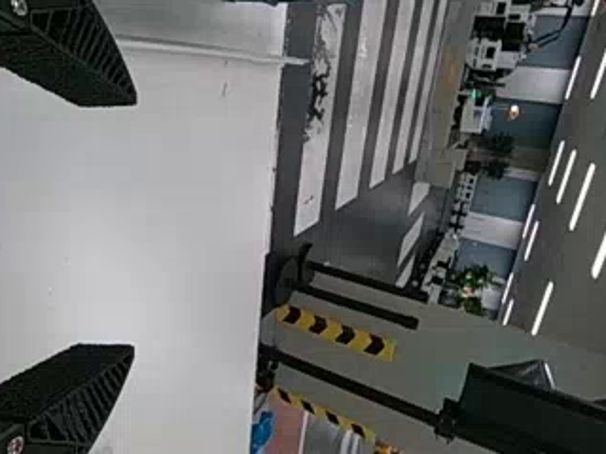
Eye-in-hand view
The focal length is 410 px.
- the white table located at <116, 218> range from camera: 0.40m.
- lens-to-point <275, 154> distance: 2.25m.
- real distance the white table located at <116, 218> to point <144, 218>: 0.04m.
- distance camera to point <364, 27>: 2.96m.
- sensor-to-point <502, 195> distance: 14.71m.
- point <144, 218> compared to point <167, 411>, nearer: Point <144, 218>.
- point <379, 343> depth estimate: 2.52m.
